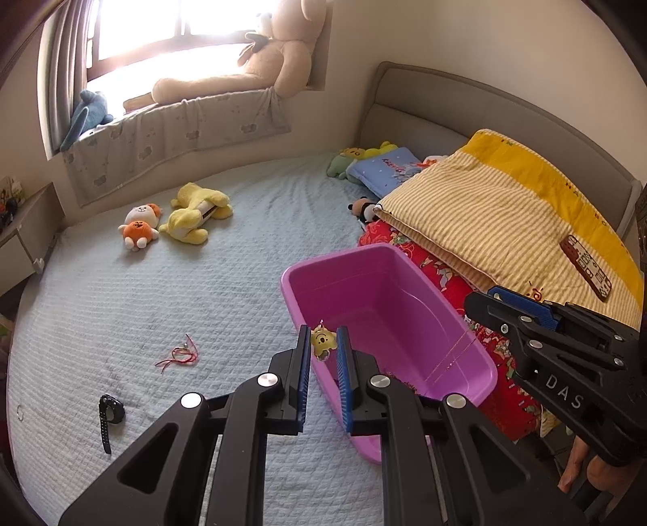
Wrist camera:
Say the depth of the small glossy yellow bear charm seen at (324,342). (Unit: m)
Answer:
It's 0.128 m away.
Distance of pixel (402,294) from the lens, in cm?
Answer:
Somewhere near 50.8 cm.
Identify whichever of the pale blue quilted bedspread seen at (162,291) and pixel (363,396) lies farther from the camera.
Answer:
The pale blue quilted bedspread seen at (162,291), I'd say.
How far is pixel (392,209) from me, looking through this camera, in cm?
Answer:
The depth is 53.2 cm.
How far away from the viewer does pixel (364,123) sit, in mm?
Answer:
I'd say 1292 mm.
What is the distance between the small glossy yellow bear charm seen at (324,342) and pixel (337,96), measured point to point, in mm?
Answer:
The distance is about 1460 mm.
